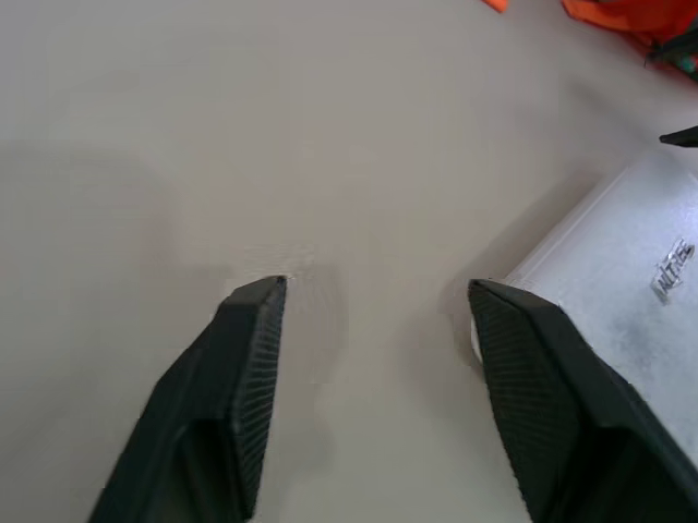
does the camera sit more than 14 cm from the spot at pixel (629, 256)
yep

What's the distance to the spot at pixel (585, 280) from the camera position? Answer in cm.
18 cm

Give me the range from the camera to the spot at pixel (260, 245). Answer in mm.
156 mm

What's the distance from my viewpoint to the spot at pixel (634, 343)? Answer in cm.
17 cm

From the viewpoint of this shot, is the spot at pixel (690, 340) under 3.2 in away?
nope

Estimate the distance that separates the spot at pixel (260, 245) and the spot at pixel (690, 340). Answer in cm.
19 cm

